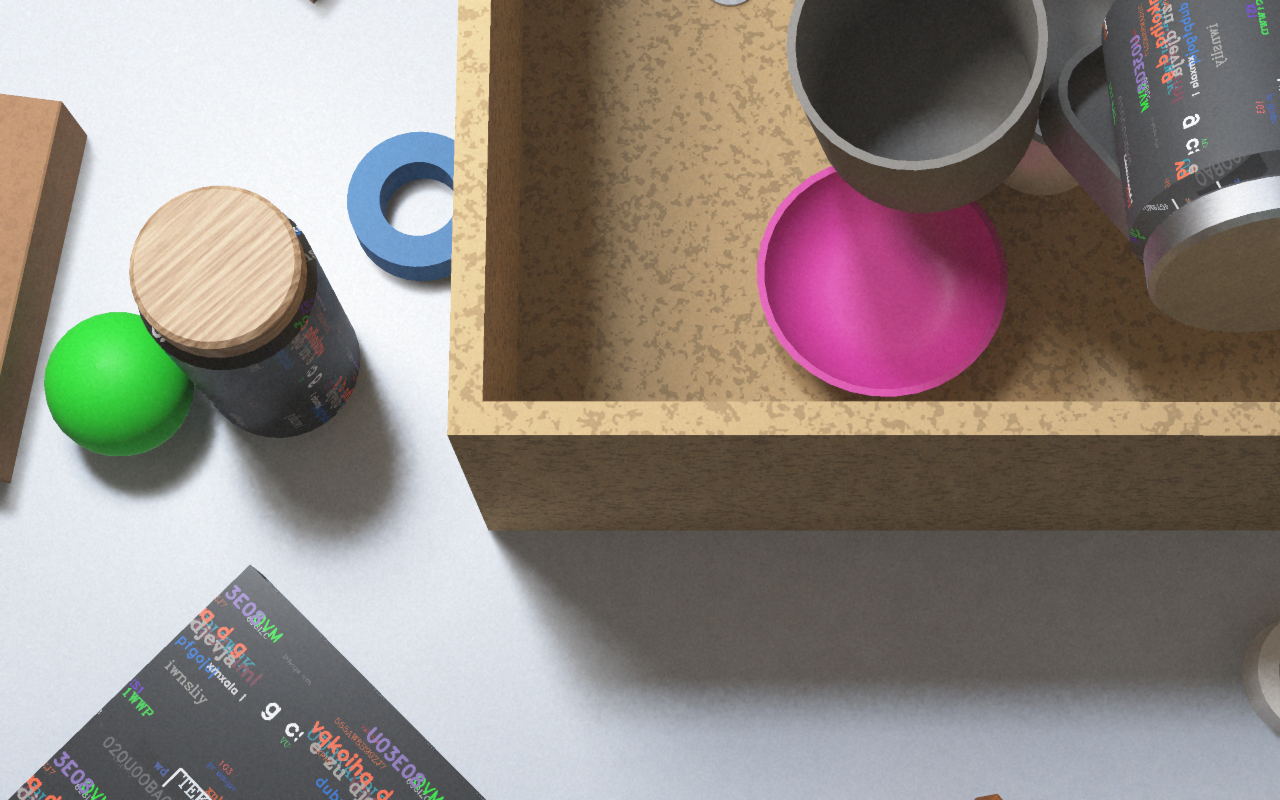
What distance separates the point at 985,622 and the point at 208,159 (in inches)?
14.71

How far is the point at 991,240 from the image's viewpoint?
737mm

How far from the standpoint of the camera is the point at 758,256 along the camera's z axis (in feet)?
2.410

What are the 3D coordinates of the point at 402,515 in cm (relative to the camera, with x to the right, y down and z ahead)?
(-9.5, 4.6, 73.6)

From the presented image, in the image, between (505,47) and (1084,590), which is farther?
(1084,590)

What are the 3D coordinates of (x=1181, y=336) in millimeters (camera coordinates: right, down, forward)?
(222, -26, 753)

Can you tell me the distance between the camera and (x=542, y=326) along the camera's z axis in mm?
752

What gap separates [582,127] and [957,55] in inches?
6.52

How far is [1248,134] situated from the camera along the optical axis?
0.553 metres

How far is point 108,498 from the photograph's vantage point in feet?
2.419

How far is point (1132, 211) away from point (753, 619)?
0.232 m

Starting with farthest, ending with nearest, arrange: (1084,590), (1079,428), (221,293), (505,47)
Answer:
(1084,590) → (505,47) → (221,293) → (1079,428)

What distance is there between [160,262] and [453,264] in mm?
112

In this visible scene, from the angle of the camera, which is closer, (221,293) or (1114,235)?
(221,293)

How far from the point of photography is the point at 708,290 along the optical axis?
2.482ft

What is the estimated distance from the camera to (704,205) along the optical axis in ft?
2.512

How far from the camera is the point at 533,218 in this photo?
764 millimetres
